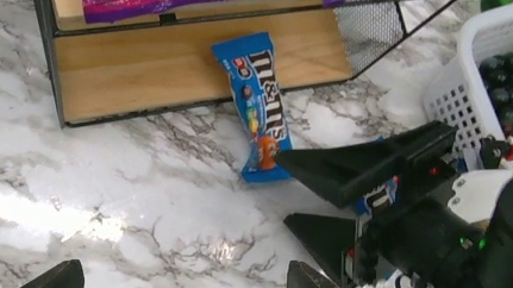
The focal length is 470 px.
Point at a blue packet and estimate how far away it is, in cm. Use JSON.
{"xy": [245, 57], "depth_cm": 41.5}
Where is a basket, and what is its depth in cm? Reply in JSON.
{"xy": [455, 99], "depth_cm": 43.9}
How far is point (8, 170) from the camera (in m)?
0.395
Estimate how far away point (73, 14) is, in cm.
25.2
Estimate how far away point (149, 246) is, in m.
0.415
